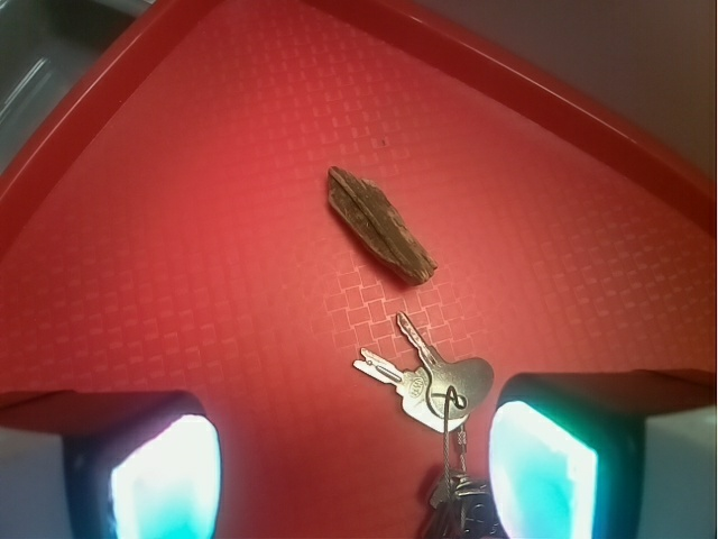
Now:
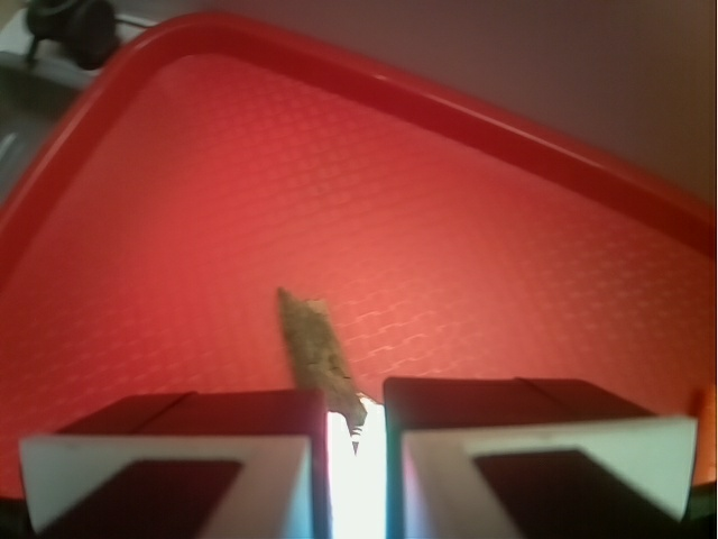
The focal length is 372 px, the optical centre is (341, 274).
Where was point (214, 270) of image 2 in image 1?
[279, 213]
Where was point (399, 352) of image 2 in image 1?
[458, 313]
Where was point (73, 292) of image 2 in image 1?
[128, 220]
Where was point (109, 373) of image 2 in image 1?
[163, 305]
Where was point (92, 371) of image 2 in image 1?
[145, 301]
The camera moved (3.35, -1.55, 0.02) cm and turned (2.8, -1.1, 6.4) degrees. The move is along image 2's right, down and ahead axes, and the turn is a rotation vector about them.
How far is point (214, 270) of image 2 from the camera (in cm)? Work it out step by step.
Match in image 1: (279, 213)
Lens distortion: small
Without the rotation = (279, 213) rotated by (-2.8, 1.1, -6.4) degrees = (281, 238)
Shift in x = 281 - 214 = 67 px
Pixels from centre = 281 - 341 = -60 px
Depth = (focal length × move right - pixels from centre × move ahead) / shift = (372 × 3.35 - (-60) × 0.02) / 67 = (1246.2 - (-1.2)) / 67 = 1247.4 / 67 = 18.6 cm
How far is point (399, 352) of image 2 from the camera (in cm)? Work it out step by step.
Match in image 1: (458, 313)
Lens distortion: small
Without the rotation = (458, 313) rotated by (-2.8, 1.1, -6.4) degrees = (471, 318)
Shift in x = 471 - 399 = 72 px
Pixels from centre = 471 - 341 = 130 px
Depth = (focal length × move right - pixels from centre × move ahead) / shift = (372 × 3.35 - 130 × 0.02) / 72 = (1246.2 - 2.6) / 72 = 1243.6 / 72 = 17.3 cm
